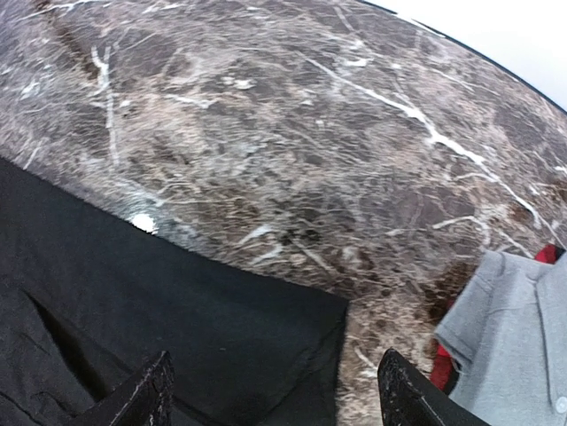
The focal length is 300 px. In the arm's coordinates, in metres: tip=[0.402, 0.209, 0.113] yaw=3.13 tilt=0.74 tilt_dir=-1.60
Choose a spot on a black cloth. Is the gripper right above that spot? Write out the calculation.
Black cloth: at (99, 295)
Where the gripper would land: (274, 338)
Offset right in the image ≈ -0.124 m
Offset up in the image ≈ 0.022 m
Image right, in the arm's axes = (cos(yaw), sin(yaw)) = (cos(3.13), sin(3.13)) = (-1.000, 0.012)
Image up, in the arm's axes = (-sin(yaw), cos(yaw)) = (-0.012, -1.000)
Move = offset right × image right + offset up × image up = -0.124 × (-1.000, 0.012) + 0.022 × (-0.012, -1.000) = (0.124, -0.023) m
Target = tip + move = (0.402, 0.209) + (0.124, -0.023) = (0.526, 0.186) m
Length of the move = √(0.124² + (-0.023)²) = 0.126 m
Lined up (within 0.02 m)? 0.126 ≥ 0.02, so no
